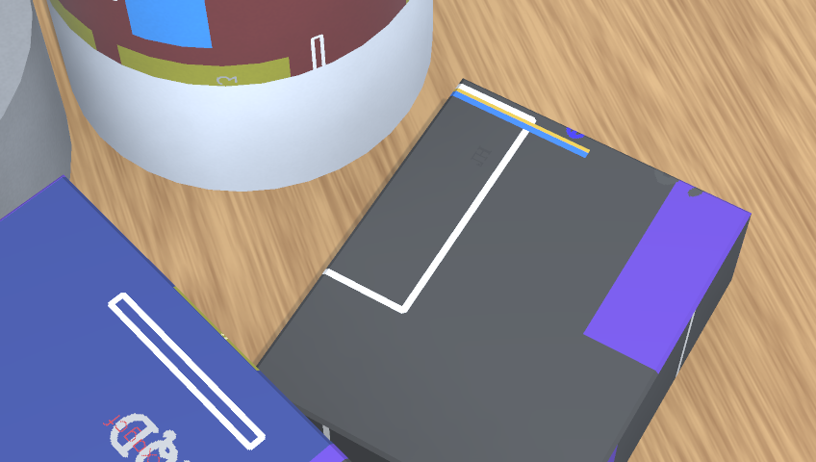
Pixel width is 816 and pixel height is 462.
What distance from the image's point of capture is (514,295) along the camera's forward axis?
0.348 meters

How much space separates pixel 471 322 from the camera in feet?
1.130

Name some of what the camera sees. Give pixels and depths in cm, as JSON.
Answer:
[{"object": "box", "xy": [507, 297], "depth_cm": 34.7}]

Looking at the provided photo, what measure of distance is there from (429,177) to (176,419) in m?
0.088

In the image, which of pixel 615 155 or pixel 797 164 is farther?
pixel 797 164

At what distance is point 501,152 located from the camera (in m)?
0.366

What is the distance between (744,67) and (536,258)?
9.3cm

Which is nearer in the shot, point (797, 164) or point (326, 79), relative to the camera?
point (326, 79)

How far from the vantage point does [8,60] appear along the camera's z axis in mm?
355

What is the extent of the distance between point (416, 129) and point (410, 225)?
53mm

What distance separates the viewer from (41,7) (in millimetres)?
424

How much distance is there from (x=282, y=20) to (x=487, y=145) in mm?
52

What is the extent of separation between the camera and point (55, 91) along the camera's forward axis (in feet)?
1.261

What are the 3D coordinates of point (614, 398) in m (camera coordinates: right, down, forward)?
(0.040, 0.032, 0.335)

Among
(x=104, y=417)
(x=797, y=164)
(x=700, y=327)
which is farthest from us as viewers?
(x=797, y=164)

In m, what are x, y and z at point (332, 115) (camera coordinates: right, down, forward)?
(-0.017, -0.025, 0.380)

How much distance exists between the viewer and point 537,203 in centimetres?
35.9

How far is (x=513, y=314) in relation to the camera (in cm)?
34.5
